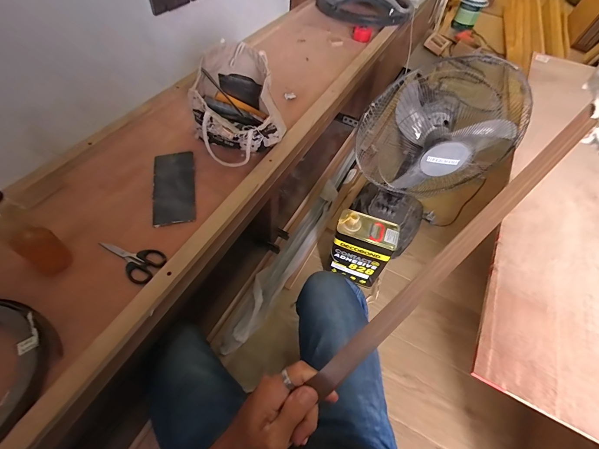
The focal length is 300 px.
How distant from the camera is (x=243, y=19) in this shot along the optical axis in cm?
106.1

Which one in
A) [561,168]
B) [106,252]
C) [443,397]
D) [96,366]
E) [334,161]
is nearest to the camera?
[96,366]

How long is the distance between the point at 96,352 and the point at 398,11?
1.522 meters

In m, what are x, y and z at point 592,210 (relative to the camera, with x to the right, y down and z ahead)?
(0.648, -0.031, 0.660)

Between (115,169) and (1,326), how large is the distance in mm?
344

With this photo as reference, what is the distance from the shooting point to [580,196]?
0.678 meters

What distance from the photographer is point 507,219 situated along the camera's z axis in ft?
2.066

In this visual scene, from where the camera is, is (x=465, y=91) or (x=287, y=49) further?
(x=465, y=91)

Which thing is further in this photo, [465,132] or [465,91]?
[465,91]

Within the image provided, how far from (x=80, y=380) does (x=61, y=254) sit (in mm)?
217

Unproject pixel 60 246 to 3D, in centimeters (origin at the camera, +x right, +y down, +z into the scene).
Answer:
(-39.6, 3.6, 49.4)

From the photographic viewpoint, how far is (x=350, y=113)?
1.370 metres

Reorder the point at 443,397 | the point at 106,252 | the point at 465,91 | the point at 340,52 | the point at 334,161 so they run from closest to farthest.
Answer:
the point at 106,252
the point at 443,397
the point at 340,52
the point at 334,161
the point at 465,91

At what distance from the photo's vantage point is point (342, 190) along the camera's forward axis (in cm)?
120.7

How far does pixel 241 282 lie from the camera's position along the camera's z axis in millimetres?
871

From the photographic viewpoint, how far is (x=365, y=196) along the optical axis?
3.866ft

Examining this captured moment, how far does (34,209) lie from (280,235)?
596mm

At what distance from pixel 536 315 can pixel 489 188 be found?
88.7 cm

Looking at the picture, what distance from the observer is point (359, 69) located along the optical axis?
0.991 meters

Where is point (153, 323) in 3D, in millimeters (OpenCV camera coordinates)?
(-232, 157, 471)

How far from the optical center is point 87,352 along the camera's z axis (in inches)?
16.35

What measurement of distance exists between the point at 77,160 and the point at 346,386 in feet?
2.320

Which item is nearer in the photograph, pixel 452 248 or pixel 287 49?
pixel 452 248
